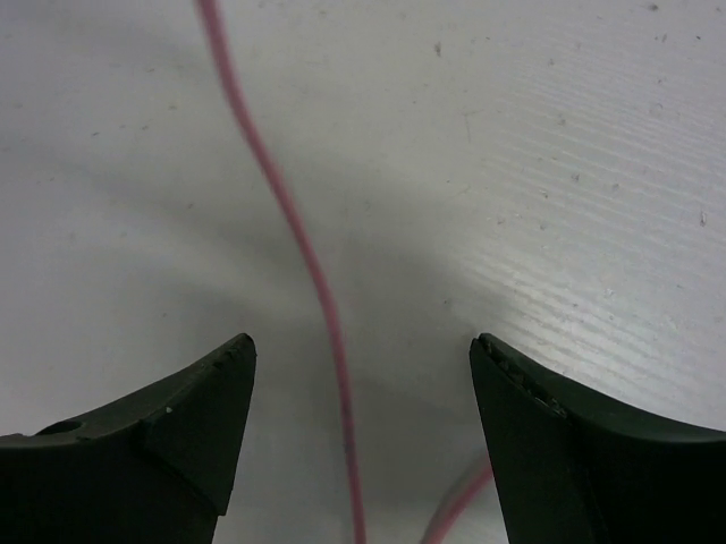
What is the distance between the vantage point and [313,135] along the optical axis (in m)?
0.162

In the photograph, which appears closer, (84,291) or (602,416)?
(602,416)

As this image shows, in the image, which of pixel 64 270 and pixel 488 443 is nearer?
pixel 488 443

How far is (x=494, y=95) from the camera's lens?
0.155 m

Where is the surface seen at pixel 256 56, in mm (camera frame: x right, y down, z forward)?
(-41, -81, 164)

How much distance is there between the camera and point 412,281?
0.158 m

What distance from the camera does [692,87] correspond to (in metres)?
0.148

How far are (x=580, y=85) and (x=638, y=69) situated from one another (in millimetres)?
20

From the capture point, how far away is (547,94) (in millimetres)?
153

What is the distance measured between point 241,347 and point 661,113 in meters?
0.157

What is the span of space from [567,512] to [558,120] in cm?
12.4

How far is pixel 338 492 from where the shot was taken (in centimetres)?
16.0

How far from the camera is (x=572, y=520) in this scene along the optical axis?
0.255 ft

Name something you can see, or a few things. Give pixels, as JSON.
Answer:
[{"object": "cord", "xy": [323, 306]}]

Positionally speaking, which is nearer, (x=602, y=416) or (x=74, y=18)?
(x=602, y=416)

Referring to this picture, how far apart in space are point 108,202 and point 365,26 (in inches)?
4.63

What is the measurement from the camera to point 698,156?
148mm

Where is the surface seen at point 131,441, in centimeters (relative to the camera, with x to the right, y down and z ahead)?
(-3.8, 2.7, 7.0)
